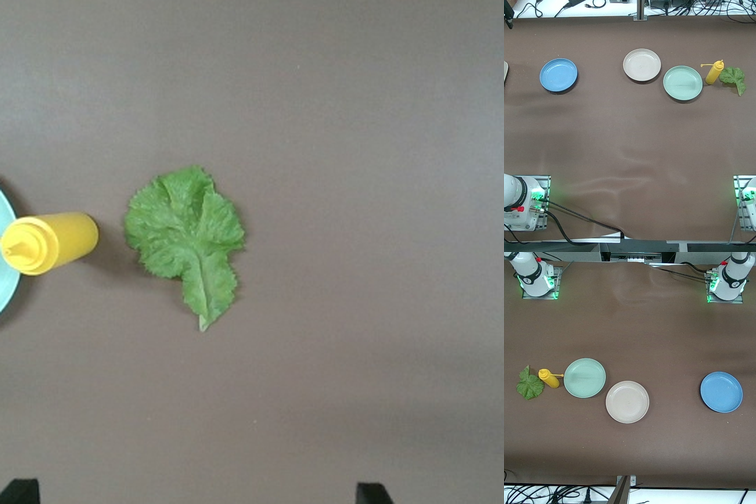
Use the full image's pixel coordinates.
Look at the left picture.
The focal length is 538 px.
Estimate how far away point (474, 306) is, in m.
0.582
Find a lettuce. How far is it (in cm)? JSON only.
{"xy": [187, 240], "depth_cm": 56.0}
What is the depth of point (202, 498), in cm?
63.0
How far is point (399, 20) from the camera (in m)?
0.528
